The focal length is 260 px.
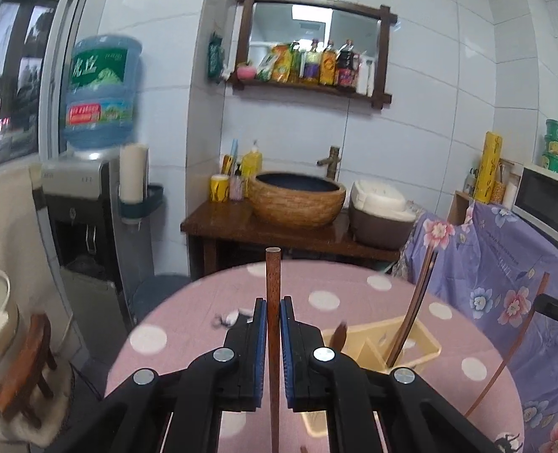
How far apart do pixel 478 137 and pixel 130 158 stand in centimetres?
163.7

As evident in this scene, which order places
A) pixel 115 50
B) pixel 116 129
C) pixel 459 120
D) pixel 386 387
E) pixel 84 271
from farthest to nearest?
pixel 459 120, pixel 84 271, pixel 116 129, pixel 115 50, pixel 386 387

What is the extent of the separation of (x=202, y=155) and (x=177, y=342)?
803mm

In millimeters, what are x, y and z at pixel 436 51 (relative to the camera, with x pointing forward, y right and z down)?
(932, 822, -925)

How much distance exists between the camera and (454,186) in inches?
47.03

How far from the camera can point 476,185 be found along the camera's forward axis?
1.01 meters

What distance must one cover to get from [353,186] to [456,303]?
0.60 m

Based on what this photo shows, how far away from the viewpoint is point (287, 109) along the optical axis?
1141 mm

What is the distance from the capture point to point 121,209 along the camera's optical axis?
70.3 centimetres

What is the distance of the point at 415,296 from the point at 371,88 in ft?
3.47

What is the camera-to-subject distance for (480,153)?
1101 mm

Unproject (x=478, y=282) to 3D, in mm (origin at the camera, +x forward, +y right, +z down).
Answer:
(864, 878, 230)

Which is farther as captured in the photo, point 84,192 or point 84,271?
point 84,271

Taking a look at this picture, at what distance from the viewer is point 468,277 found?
848 millimetres

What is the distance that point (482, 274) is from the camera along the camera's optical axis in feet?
2.81

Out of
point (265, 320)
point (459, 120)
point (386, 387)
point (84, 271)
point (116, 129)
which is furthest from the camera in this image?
point (459, 120)

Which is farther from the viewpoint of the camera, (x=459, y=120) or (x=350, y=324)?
(x=459, y=120)

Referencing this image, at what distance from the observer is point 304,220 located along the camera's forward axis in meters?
0.90

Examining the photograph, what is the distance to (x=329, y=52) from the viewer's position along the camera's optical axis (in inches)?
37.35

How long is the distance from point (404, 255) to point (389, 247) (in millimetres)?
76

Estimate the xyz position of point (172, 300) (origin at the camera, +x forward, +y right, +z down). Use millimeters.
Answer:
(495, -224, 154)

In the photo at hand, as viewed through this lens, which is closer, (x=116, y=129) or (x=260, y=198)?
(x=116, y=129)

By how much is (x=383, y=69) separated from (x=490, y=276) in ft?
3.43
